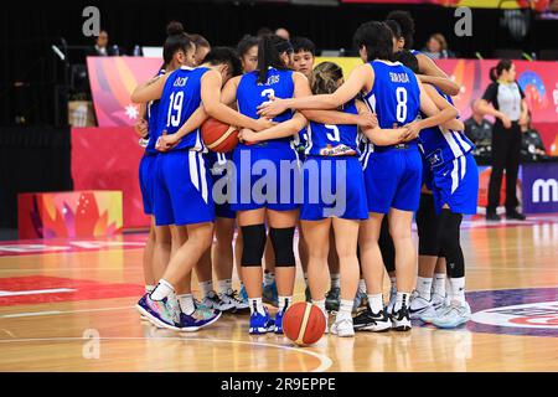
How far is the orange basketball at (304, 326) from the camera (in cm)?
1210.0
